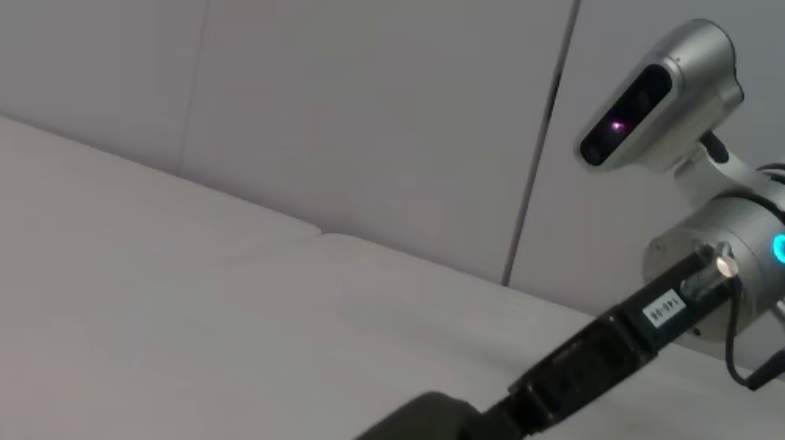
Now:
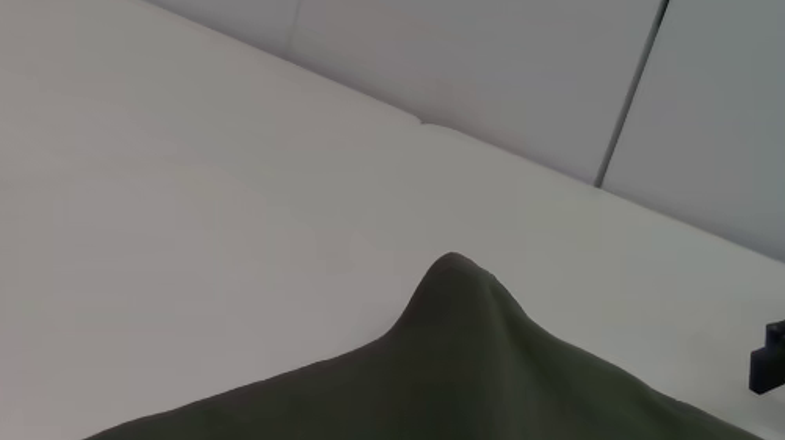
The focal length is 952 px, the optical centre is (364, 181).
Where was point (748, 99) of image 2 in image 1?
[641, 193]
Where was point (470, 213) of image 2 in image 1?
[376, 335]
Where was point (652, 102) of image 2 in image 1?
[549, 201]
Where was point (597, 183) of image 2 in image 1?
[504, 282]
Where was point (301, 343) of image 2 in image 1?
out of view
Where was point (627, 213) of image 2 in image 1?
[535, 316]
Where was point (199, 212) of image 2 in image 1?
[79, 370]
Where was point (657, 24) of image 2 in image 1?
[547, 124]
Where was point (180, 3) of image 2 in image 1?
[63, 123]
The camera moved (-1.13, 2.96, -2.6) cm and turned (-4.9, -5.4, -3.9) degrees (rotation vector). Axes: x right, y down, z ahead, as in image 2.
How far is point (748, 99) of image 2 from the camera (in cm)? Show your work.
Match in image 1: (641, 193)
Lens distortion: small
Corrected for the turn = (641, 193) rotated by (4.9, 5.4, 3.9) degrees = (743, 133)
Shift in y = 133 - 99 = 34 px
Pixels from centre = 133 - 181 = -48 px
Depth = (focal length * move down - pixels from centre * move ahead) / shift = (952 * 2.96 - (-48) * (-2.6)) / 34 = (2817.92 - 124.8) / 34 = 2693.12 / 34 = 79.2 cm
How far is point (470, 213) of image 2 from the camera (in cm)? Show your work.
Match in image 1: (376, 335)
Lens distortion: small
Corrected for the turn = (376, 335) rotated by (4.9, 5.4, 3.9) degrees = (458, 256)
Shift in y = 256 - 213 = 43 px
Pixels from centre = 256 - 181 = 75 px
Depth = (focal length * move down - pixels from centre * move ahead) / shift = (952 * 2.96 - 75 * (-2.6)) / 43 = (2817.92 - (-195)) / 43 = 3012.92 / 43 = 70.1 cm
